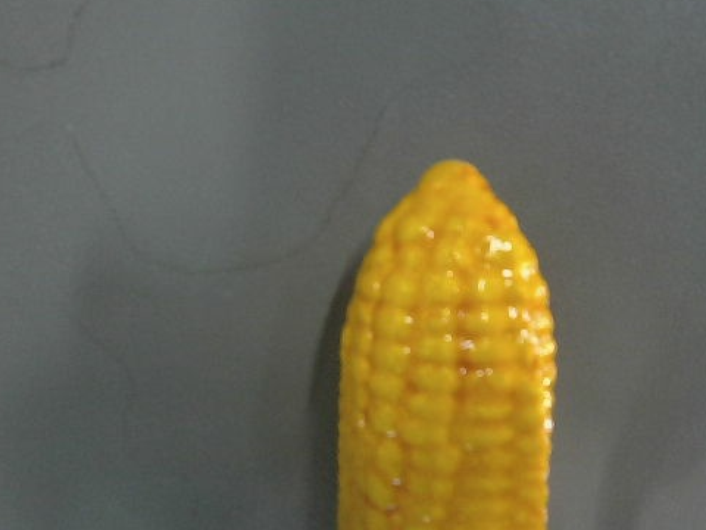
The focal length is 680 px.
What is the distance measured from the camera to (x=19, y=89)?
132mm

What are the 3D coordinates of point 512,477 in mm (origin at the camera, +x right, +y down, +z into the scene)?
(26, 34, 110)

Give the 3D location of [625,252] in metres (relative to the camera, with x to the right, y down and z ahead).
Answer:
(0.058, -0.003, 0.143)

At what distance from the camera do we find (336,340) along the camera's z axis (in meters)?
0.145

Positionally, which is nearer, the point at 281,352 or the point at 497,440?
the point at 497,440

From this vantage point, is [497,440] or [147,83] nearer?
[497,440]

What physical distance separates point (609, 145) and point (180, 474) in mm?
116

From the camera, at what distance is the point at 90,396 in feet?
0.484

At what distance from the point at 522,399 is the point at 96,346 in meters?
0.089

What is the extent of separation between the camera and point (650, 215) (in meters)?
0.141

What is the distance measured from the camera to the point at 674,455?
0.505 feet

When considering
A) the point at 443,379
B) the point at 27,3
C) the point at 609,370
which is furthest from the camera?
the point at 609,370

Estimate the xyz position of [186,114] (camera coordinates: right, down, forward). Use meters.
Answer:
(-0.033, -0.030, 0.134)

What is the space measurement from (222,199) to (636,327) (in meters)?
0.093

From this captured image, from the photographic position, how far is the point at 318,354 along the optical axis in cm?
14.6

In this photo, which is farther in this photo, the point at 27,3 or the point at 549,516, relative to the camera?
the point at 549,516

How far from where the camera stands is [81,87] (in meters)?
0.133

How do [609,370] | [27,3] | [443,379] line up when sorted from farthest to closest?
[609,370] → [27,3] → [443,379]

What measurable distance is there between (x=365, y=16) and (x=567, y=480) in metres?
0.110

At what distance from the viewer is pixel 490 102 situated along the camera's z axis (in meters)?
0.135

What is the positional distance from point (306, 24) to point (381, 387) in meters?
0.071

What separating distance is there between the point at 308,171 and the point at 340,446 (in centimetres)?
5.4

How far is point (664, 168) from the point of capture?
0.139m
